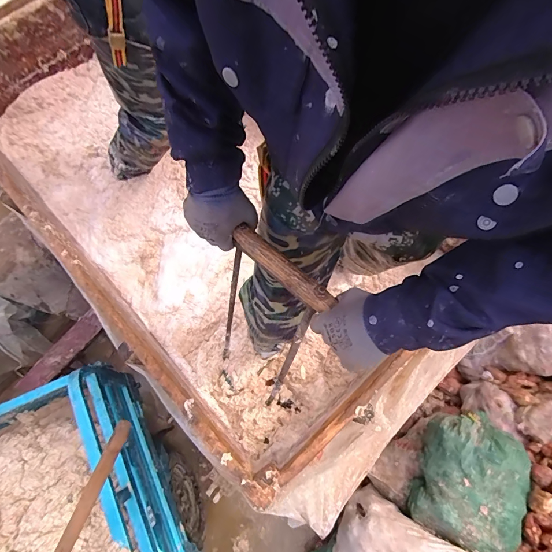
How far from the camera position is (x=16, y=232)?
158.6 cm

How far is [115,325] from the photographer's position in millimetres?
871

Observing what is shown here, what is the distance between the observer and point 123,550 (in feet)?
3.014

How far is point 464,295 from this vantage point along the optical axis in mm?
356

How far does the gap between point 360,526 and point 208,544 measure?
0.972 metres

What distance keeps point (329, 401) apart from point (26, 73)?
1679 mm

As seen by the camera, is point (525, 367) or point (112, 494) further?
point (525, 367)

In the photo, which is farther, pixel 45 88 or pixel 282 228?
pixel 45 88

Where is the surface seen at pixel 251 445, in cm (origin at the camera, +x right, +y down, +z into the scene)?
(-7.4, 51.3, 95.0)

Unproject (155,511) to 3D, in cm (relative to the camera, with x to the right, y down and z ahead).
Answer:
(-49.2, 96.7, 125.7)

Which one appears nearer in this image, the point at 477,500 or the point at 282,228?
the point at 282,228

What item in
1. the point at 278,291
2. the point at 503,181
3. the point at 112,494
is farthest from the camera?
the point at 112,494

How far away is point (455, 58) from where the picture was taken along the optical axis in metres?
0.156

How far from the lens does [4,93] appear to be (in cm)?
134.1

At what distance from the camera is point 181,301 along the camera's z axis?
110.2 cm

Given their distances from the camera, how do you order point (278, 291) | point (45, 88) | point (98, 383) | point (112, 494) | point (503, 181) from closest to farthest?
1. point (503, 181)
2. point (278, 291)
3. point (112, 494)
4. point (98, 383)
5. point (45, 88)

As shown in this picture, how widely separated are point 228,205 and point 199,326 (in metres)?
0.667

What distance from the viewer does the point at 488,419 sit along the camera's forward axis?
1.669m

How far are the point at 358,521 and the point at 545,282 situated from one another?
1687mm

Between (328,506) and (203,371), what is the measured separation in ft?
1.935

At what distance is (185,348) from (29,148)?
0.977 meters

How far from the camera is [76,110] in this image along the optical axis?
1.350 meters

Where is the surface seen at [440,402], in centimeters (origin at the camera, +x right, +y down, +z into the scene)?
(101.1, 78.8, 201.7)
